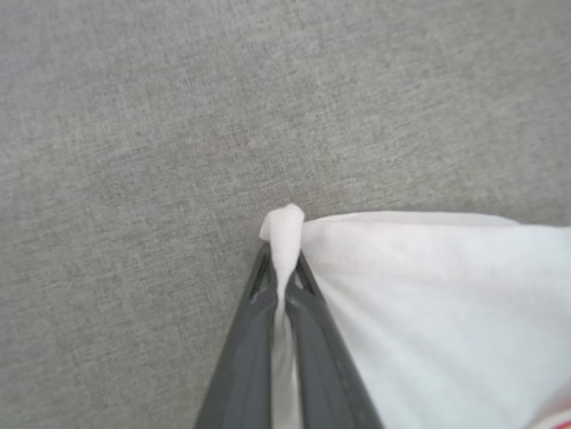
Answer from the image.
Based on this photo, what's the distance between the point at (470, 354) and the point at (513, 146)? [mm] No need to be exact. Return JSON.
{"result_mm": 82}
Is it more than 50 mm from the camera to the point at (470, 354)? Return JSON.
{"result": true}
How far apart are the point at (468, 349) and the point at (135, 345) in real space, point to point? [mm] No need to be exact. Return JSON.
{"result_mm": 126}
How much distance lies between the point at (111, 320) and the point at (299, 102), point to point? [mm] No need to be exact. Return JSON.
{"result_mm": 117}
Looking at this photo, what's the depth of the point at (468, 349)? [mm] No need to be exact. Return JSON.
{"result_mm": 102}
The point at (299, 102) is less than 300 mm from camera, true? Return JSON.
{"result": true}
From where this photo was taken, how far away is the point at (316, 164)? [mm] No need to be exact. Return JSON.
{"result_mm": 116}
